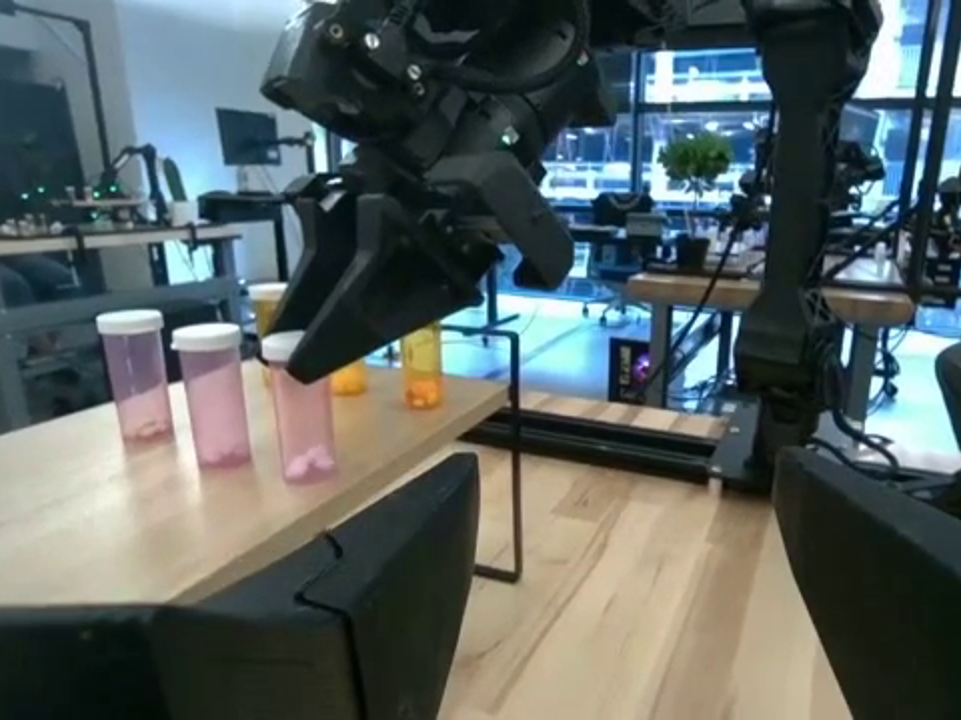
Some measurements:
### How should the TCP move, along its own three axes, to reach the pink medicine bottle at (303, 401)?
123 mm to the left, then 53 mm down, then 158 mm forward

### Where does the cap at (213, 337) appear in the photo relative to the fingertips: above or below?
above

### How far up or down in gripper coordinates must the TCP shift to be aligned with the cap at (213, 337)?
26 mm down

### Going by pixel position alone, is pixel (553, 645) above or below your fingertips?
below

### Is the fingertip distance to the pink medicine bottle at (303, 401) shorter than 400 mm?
yes

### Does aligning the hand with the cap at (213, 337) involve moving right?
no

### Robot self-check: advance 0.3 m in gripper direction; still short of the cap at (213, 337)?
no

